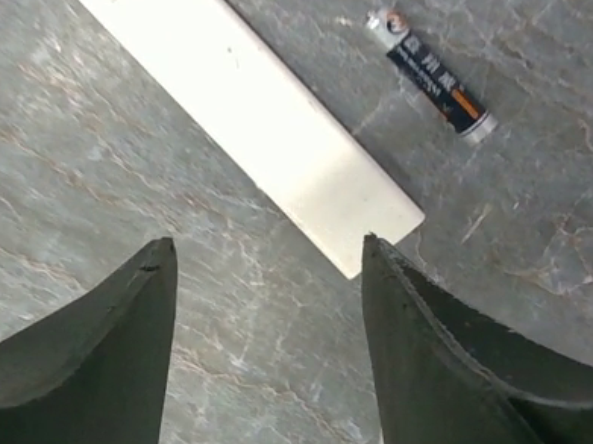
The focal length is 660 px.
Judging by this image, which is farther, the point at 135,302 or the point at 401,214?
the point at 401,214

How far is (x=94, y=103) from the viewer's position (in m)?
0.185

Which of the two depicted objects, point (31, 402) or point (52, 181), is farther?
point (52, 181)

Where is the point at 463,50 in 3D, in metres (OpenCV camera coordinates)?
(0.044, -0.045, 0.170)

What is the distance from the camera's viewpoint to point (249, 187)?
0.188m

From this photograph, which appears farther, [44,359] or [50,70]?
[50,70]

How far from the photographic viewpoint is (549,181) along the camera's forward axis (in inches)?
7.02

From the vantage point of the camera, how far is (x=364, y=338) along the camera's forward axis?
199mm

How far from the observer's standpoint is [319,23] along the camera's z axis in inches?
6.74

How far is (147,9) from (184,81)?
2.1 cm

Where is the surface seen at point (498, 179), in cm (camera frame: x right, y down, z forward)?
(5.5, -1.2, 18.0)

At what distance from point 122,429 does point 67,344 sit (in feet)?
0.058

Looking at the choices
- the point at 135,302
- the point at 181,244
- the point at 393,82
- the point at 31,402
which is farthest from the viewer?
the point at 181,244

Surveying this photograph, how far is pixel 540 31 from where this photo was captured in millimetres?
166

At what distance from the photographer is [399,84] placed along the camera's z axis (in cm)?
17.4

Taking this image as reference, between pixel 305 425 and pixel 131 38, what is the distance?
129mm

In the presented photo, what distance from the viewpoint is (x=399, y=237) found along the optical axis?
185 millimetres

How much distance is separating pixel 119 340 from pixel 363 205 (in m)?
0.102

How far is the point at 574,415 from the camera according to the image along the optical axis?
46mm

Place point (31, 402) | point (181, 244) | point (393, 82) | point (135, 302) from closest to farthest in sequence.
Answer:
1. point (31, 402)
2. point (135, 302)
3. point (393, 82)
4. point (181, 244)

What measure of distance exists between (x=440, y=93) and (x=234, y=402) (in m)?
0.115

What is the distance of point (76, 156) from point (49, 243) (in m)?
0.030

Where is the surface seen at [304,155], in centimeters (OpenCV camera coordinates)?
(0.2, -1.9, 18.0)
